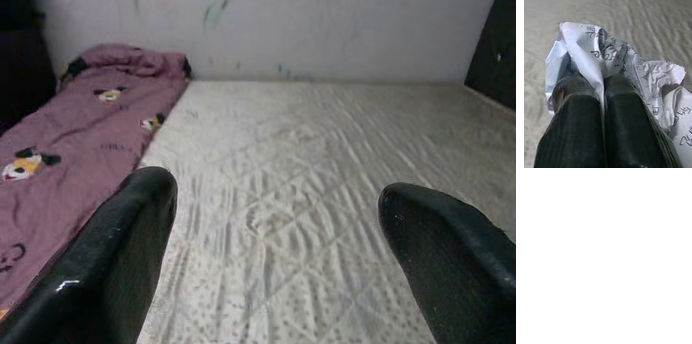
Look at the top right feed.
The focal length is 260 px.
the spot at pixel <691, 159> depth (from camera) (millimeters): 118
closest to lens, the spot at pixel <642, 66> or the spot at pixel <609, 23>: spot at pixel <642, 66>
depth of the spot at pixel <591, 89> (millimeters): 85
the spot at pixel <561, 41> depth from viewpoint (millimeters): 102
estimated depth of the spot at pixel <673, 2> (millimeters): 1112
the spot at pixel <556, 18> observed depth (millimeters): 1017
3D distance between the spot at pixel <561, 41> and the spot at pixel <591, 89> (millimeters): 29
